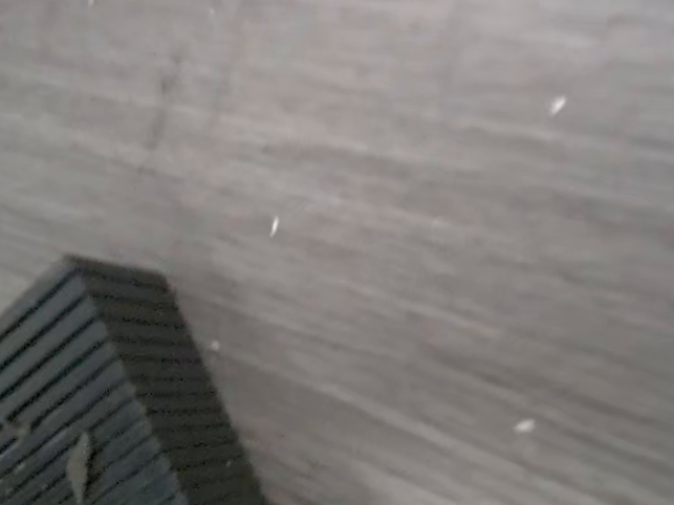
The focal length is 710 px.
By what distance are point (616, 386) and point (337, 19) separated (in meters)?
0.08

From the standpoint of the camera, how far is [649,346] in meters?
0.11

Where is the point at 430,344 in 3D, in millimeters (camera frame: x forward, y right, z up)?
(117, 15, -15)

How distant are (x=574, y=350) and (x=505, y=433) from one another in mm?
16

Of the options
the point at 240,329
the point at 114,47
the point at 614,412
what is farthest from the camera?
the point at 114,47

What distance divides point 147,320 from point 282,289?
2.5 cm

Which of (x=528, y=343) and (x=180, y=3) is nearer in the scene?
(x=528, y=343)

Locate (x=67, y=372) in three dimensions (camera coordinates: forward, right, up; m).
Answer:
(0.109, -0.044, -0.018)

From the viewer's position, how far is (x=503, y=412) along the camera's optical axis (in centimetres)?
11.1

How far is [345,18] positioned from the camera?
132 mm

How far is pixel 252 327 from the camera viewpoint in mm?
128

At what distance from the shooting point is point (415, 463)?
0.374 feet

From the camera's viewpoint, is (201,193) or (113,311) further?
(201,193)

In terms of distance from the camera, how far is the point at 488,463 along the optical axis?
110 millimetres

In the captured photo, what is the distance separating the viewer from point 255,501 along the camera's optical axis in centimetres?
11.4

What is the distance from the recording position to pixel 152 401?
0.347 feet

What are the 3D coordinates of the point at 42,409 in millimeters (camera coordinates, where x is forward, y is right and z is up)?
(108, -48, -24)

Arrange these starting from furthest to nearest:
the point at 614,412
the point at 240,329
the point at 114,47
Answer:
the point at 114,47, the point at 240,329, the point at 614,412

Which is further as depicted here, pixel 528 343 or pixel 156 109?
pixel 156 109

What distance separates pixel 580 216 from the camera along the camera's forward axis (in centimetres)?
11.3

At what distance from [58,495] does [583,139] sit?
97 millimetres

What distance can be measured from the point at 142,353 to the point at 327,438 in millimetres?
35

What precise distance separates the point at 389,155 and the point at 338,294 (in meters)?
0.02
